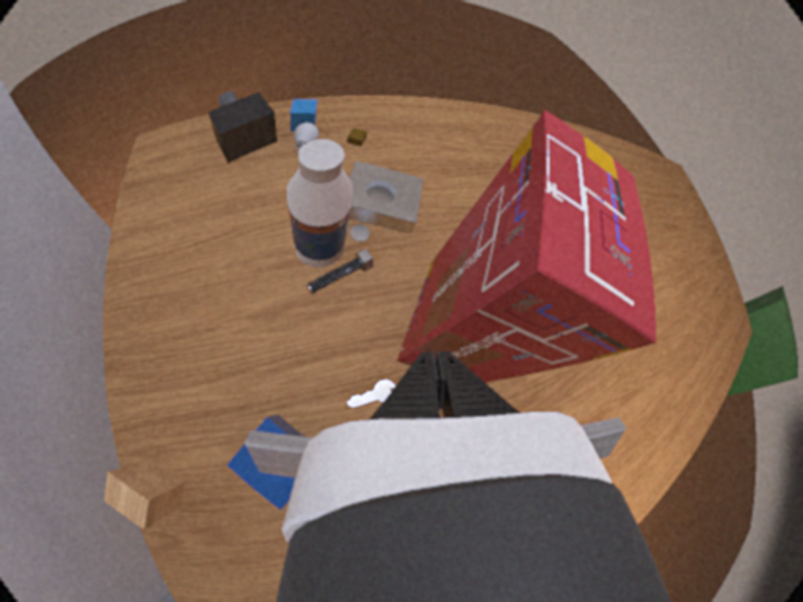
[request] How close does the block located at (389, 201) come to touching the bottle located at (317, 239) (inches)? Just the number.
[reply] 0.5
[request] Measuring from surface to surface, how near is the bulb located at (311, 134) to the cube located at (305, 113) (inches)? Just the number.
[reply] 0.4
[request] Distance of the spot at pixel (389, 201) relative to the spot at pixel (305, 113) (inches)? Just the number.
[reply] 6.3
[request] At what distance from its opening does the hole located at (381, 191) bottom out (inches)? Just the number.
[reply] 0.4
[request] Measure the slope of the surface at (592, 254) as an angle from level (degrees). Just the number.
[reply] 0
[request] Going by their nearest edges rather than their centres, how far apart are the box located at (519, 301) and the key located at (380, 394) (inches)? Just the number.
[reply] 0.8
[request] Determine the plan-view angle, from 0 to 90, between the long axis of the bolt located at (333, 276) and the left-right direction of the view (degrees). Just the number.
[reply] 35
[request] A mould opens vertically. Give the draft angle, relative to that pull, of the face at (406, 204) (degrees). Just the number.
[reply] 90
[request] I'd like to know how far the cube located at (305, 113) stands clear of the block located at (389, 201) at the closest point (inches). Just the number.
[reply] 3.6
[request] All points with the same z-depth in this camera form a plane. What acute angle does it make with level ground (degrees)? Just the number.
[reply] 23
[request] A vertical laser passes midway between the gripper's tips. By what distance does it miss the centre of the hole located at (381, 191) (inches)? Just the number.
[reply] 7.6
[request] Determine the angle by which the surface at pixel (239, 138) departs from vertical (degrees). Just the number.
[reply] 0
